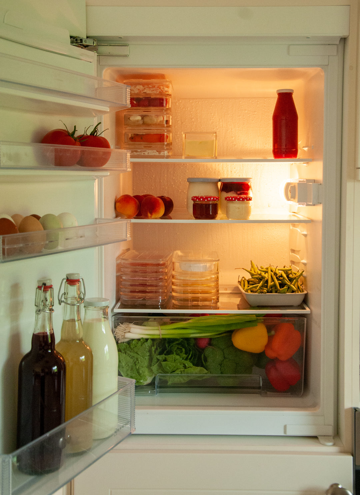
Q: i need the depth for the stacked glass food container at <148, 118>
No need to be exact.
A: 166 cm
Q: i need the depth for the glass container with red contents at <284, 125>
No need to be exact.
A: 168 cm
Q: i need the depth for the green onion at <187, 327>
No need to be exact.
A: 167 cm
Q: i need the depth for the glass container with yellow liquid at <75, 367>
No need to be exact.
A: 128 cm
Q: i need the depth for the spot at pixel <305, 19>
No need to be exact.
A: 149 cm
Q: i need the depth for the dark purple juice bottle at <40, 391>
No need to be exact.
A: 122 cm
